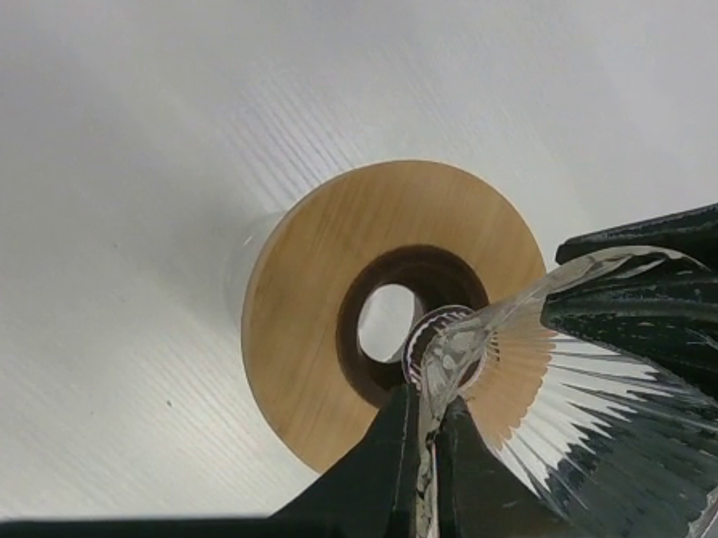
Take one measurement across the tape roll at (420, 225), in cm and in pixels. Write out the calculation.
Actual span ≈ 11.0 cm
Edge pixels: (252, 390), (484, 181)
Span in pixels = √((484 - 252)² + (390 - 181)²) = 312 px
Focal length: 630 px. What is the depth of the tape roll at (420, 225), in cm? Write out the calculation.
Distance = focal length · actual span / span in pixels = 630 · 11.0 / 312 = 22.2 cm
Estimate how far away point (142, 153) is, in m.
0.301
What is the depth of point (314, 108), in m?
0.336
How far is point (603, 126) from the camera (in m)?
0.430
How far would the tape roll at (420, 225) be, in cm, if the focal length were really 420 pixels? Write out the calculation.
Distance = focal length · actual span / span in pixels = 420 · 11.0 / 312 = 14.8 cm
